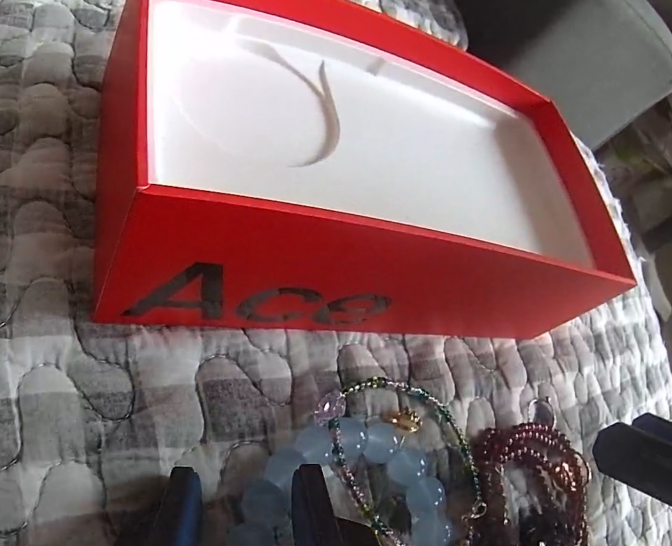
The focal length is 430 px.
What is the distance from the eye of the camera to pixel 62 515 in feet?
0.303

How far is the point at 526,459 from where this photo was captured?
7.05 inches

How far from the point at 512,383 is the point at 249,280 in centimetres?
12.8

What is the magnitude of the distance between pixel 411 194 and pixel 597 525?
169 millimetres

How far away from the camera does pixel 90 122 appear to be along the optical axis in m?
0.148

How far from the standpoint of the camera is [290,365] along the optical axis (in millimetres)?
146

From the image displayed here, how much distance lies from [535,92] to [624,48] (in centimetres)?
25.8

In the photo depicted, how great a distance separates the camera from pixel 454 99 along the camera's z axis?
19.1cm

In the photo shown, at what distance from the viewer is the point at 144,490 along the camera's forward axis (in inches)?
4.18

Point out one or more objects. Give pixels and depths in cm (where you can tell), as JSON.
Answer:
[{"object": "thin green bead bracelet", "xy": [450, 430]}, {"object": "red open box", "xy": [389, 299], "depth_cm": 14.3}, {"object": "pale blue bead bracelet", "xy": [416, 487]}]

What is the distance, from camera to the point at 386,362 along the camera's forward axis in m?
0.167

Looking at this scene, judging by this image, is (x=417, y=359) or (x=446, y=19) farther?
(x=446, y=19)

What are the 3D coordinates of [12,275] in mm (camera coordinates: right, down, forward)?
(-82, -2, 112)

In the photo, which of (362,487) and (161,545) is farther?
(362,487)

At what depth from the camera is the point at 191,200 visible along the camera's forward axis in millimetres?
85

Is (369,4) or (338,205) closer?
(338,205)

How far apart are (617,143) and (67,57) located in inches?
55.76

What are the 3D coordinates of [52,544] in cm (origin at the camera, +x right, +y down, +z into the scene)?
(-6.1, 5.9, 8.7)
